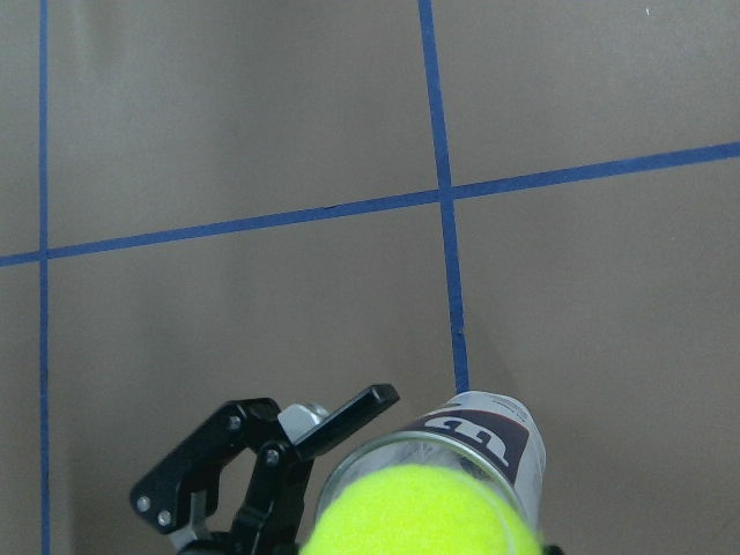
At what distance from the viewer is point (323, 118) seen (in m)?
0.44

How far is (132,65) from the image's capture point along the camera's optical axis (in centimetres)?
50.5

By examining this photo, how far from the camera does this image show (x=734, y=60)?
0.35m

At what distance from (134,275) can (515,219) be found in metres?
0.34

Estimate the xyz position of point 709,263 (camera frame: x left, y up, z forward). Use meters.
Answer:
(-0.219, 0.008, 0.344)

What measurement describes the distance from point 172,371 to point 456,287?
0.842 feet

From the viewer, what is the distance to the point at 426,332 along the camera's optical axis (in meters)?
0.40

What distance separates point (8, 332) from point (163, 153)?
0.24 meters

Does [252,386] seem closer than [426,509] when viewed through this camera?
No

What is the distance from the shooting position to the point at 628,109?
1.200 ft

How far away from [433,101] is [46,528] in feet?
1.69

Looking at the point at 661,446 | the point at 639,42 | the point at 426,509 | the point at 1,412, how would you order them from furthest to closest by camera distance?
the point at 1,412 → the point at 639,42 → the point at 661,446 → the point at 426,509

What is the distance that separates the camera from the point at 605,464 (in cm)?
35.3

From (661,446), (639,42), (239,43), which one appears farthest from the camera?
(239,43)

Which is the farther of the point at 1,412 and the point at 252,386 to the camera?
the point at 1,412

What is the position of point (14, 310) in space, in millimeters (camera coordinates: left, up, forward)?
(352, -35, 526)

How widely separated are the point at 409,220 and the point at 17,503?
0.46 m

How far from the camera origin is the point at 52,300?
1.687 feet

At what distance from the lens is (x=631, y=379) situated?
352 millimetres

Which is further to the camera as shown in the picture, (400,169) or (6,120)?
(6,120)

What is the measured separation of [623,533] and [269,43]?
1.509 ft

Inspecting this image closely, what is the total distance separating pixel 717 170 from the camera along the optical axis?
34.6cm

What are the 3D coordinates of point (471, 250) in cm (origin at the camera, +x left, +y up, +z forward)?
(-7.4, 1.8, 39.2)
